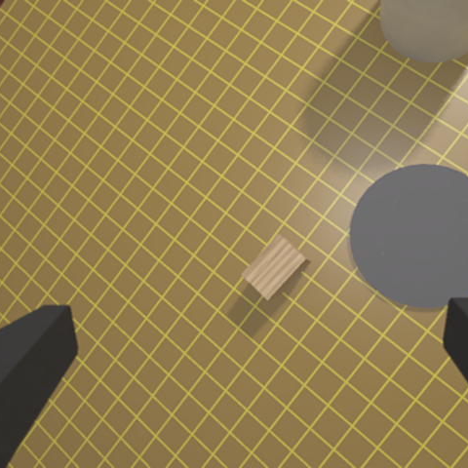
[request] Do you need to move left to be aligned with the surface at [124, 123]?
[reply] yes
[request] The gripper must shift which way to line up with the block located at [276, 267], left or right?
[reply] right
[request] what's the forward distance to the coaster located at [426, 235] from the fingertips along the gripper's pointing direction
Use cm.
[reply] 15
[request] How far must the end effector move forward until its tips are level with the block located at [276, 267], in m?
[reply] 0.13
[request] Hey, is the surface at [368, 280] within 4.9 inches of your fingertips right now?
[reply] no
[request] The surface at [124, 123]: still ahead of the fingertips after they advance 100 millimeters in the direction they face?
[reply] yes
